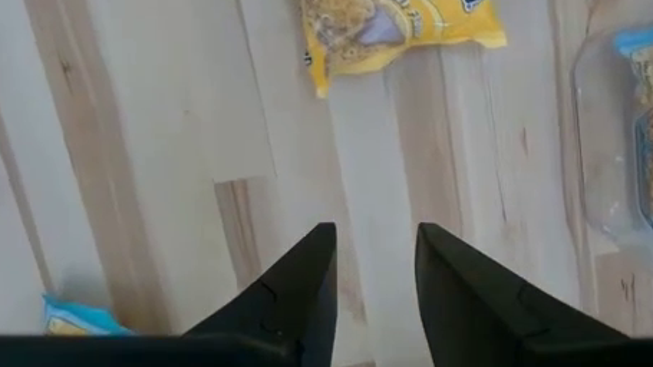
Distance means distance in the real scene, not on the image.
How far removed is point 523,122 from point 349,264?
15.8 cm

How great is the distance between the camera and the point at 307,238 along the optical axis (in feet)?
0.303

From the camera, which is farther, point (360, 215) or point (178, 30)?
point (360, 215)

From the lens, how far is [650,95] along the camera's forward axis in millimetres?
273

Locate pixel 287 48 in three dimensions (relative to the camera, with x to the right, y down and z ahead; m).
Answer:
(-0.025, -0.089, 0.301)

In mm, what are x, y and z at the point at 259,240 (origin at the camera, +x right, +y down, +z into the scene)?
(-47, 40, 331)

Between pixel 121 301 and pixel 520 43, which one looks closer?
pixel 520 43

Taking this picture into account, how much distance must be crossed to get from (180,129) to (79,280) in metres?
0.132

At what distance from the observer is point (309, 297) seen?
0.226 ft

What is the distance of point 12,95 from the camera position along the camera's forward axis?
0.300 meters

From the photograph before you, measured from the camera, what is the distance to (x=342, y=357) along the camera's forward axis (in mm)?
355

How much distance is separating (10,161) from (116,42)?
109 mm

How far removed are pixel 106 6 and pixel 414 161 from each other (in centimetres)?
22.5

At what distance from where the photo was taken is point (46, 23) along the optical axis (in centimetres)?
29.0

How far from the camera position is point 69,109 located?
0.996 feet

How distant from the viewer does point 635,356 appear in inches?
1.54

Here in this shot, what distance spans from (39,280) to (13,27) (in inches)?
6.77

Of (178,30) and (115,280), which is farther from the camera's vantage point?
(115,280)

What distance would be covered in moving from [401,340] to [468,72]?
0.203 m

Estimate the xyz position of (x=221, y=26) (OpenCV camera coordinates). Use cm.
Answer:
(-6.7, -10.1, 29.6)

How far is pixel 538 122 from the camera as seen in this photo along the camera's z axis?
1.049ft
